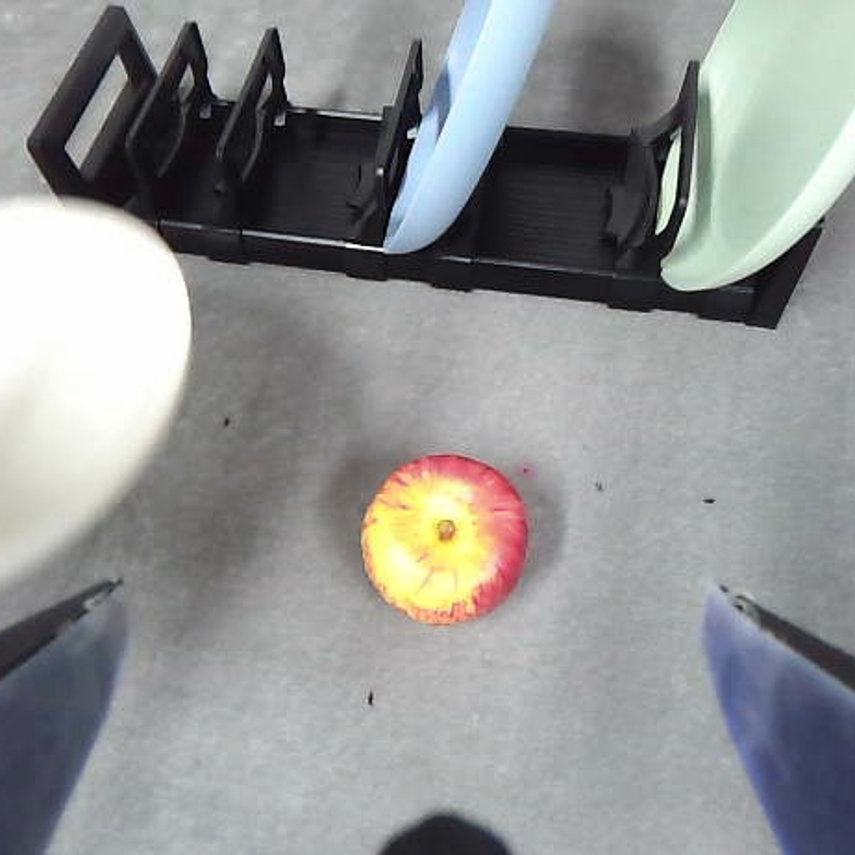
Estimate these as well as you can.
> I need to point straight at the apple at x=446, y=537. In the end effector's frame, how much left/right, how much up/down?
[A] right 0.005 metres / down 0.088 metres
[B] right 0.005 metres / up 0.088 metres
[A] right 0.005 metres / down 0.088 metres
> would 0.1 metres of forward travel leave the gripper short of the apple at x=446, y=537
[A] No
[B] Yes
[B] Yes
